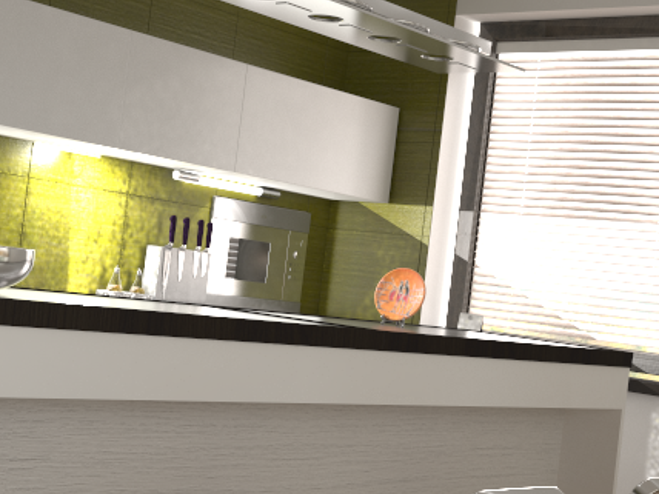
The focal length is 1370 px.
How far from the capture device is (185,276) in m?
5.45

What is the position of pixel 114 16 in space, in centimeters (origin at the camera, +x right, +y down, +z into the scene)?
(-83, -90, 523)

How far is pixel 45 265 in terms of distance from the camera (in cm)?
505

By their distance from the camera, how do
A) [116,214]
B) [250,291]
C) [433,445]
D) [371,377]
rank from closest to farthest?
[371,377]
[433,445]
[116,214]
[250,291]

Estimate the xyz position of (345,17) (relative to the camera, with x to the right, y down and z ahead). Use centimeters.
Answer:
(4, -64, 386)

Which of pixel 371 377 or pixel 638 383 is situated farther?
pixel 638 383

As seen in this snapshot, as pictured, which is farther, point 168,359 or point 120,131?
point 120,131

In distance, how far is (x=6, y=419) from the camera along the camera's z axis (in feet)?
9.52

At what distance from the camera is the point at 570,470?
16.0ft

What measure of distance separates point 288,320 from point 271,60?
261 centimetres

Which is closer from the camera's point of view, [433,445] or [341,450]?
[341,450]

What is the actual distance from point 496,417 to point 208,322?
1.71m

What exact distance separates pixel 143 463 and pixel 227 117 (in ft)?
7.52

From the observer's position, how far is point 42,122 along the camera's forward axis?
4.55 m

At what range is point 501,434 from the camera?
457cm

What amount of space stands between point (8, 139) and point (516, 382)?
2002 mm

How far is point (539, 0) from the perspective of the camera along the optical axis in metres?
5.87

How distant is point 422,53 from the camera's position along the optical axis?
4304mm

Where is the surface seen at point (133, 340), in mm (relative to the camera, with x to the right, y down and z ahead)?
(-420, 202, 2904)

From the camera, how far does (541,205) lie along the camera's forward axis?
19.7 ft

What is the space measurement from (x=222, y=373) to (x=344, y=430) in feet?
2.71

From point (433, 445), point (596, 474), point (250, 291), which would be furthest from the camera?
point (250, 291)

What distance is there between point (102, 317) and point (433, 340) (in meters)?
1.26
